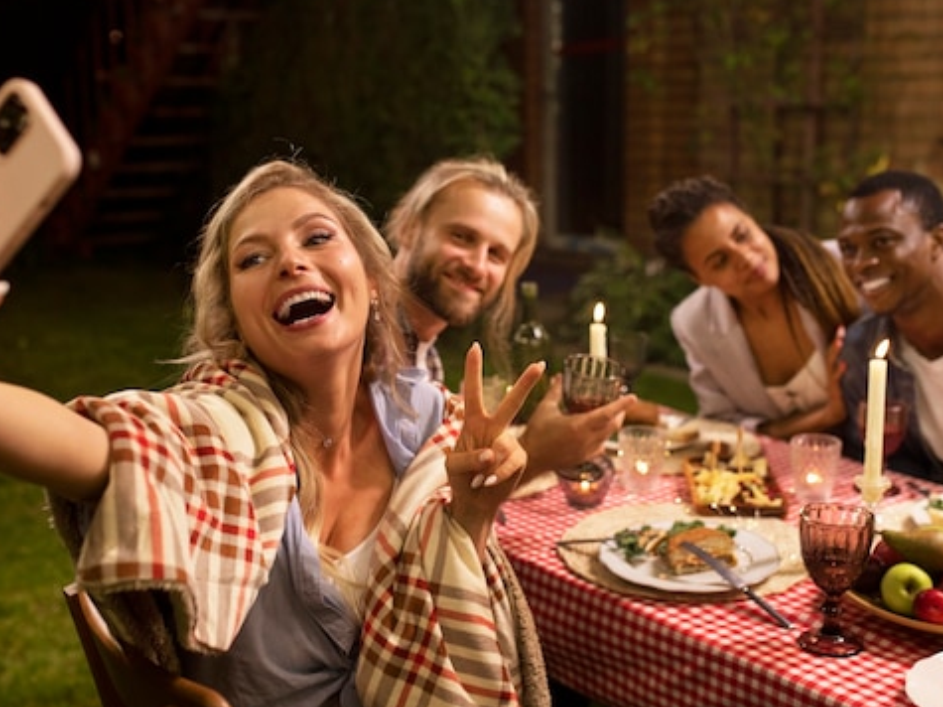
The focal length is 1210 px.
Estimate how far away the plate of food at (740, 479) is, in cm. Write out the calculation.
Edges: (685, 487), (779, 487)
Physical size ~ 17.2 cm
Apparent size = 779 - 685 = 94 px
Depth = focal length * physical size / apparent size = 1210 * 17.2 / 94 = 221.4 cm
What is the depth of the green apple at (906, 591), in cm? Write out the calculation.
Edges: (918, 566), (887, 608)
Physical size ~ 7.2 cm
Apparent size = sqrt((918 - 887)**2 + (608 - 566)**2) = 52 px
Depth = focal length * physical size / apparent size = 1210 * 7.2 / 52 = 167.5 cm
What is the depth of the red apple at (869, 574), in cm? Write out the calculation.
Edges: (879, 558), (859, 592)
Physical size ~ 5.6 cm
Apparent size = sqrt((879 - 859)**2 + (592 - 558)**2) = 39 px
Depth = focal length * physical size / apparent size = 1210 * 5.6 / 39 = 173.7 cm
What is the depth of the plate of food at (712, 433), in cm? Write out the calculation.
Edges: (666, 437), (758, 438)
Physical size ~ 19.4 cm
Apparent size = sqrt((758 - 666)**2 + (438 - 437)**2) = 92 px
Depth = focal length * physical size / apparent size = 1210 * 19.4 / 92 = 255.2 cm
